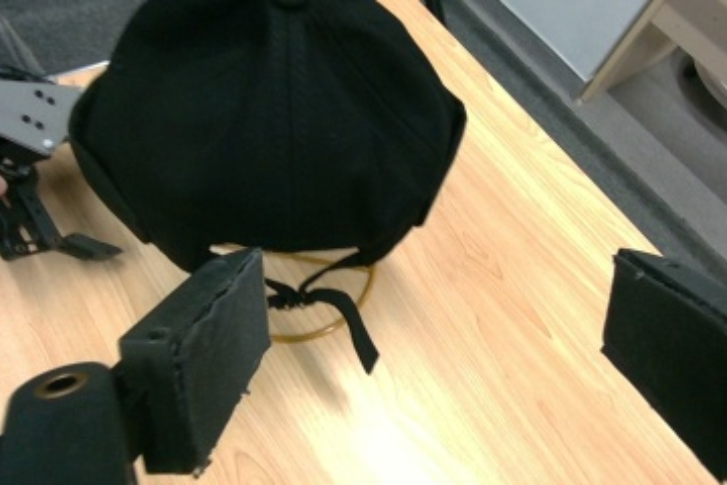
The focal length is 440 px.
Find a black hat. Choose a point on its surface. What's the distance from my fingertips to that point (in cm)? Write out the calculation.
Where the fingertips would meet: pixel (433, 267), depth ~ 11.2 cm
Black hat: pixel (267, 124), depth ~ 17.6 cm
Forward = object depth - fingertip depth = 17.6 - 11.2 = 6.4 cm
Right of the fingertips ~ -6.2 cm
Down from the fingertips ~ -5.4 cm
Total distance = sqrt(forward**2 + right**2 + down**2) = sqrt(6.4**2 + (-6.2)**2 + (-5.4)**2) = 10.4 cm
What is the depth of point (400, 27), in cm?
22.5
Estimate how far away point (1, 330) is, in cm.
32.6
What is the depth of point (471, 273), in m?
0.434
